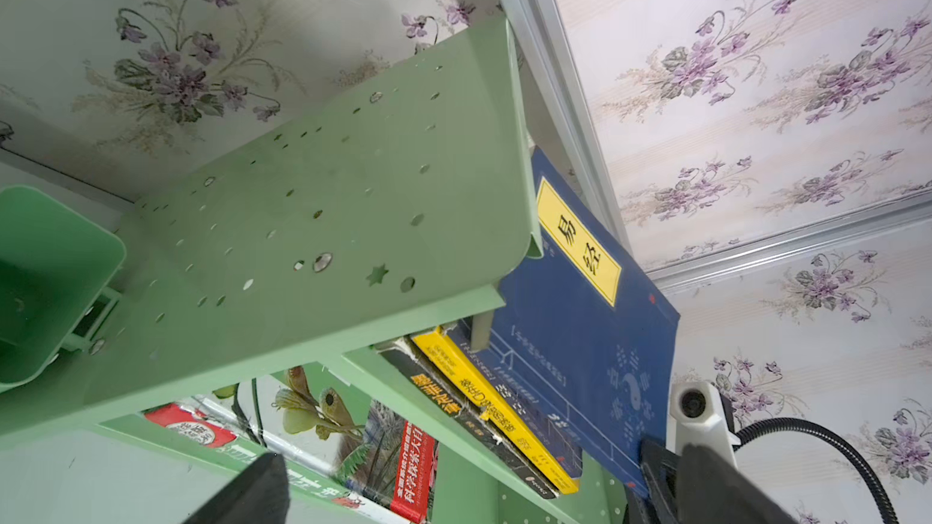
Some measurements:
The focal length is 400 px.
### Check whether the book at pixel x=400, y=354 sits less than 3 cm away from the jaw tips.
Nope

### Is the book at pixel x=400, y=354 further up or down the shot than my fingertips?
Up

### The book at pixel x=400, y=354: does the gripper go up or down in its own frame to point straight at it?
Down

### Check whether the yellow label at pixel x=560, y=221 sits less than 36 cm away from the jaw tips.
Yep

